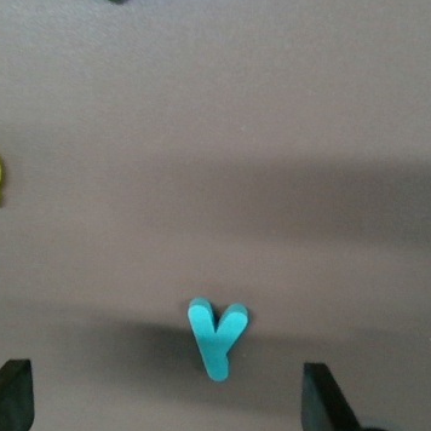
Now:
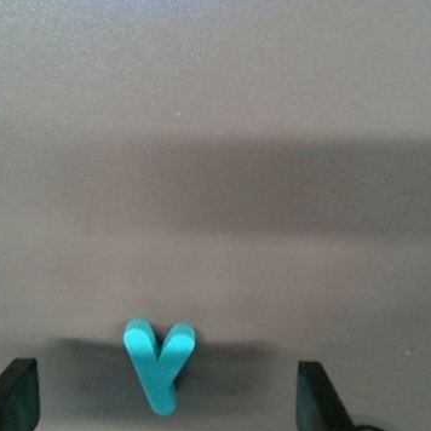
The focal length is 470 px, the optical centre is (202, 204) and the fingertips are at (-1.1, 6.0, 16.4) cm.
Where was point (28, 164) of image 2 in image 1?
[117, 164]
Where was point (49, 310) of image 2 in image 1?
[125, 286]
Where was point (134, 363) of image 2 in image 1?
[195, 334]
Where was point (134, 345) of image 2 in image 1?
[196, 319]
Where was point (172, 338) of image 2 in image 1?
[228, 316]
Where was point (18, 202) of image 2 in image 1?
[106, 196]
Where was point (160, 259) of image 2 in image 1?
[221, 248]
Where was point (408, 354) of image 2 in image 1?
out of view
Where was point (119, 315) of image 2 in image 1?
[184, 293]
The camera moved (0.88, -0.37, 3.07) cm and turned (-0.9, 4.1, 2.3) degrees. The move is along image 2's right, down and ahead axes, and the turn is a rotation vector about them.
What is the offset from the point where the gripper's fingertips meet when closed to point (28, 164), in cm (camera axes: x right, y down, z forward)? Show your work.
Match in image 1: (117, 164)
Lens distortion: small
With the camera's turn undone = (117, 164) rotated by (0.9, -4.1, -2.3) degrees = (80, 160)
Shift in x = 80 − 28 = 52 px
Pixels from centre = 80 − 202 = -122 px
Depth = (focal length × move right − pixels from centre × move ahead) / shift = (470 × 0.88 − (-122) × 3.07) / 52 = (413.6 − (-374.54)) / 52 = 788.14 / 52 = 15.2 cm
Right of the camera = (x − centre x) × depth / focal length = (28 − 202) × 15.2 / 470 = -5.6 cm
Down from the camera = (y − centre y) × depth / focal length = (164 − 204) × 15.2 / 470 = -1.3 cm
From the fingertips = (right, down, depth) − fingertips = (-5.6, -1.3, 15.2) − (-1.1, 6.0, 16.4) = (-4.5, -7.3, -1.2) cm
Would closing now pinch that exact spot? no
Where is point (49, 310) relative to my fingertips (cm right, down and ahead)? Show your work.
Match in image 1: (125, 286)
Lens distortion: small
With the camera's turn undone = (125, 286) rotated by (0.9, -4.1, -2.3) degrees = (94, 283)
Shift in x = 94 − 49 = 45 px
Pixels from centre = 94 − 202 = -108 px
Depth = (focal length × move right − pixels from centre × move ahead) / shift = (470 × 0.88 − (-108) × 3.07) / 45 = (413.6 − (-331.56)) / 45 = 745.16 / 45 = 16.6 cm
Right of the camera = (x − centre x) × depth / focal length = (49 − 202) × 16.6 / 470 = -5.4 cm
Down from the camera = (y − centre y) × depth / focal length = (310 − 204) × 16.6 / 470 = 3.7 cm
From the fingertips = (right, down, depth) − fingertips = (-5.4, 3.7, 16.6) − (-1.1, 6.0, 16.4) = (-4.3, -2.3, 0.2) cm
Would closing now pinch that exact spot? no
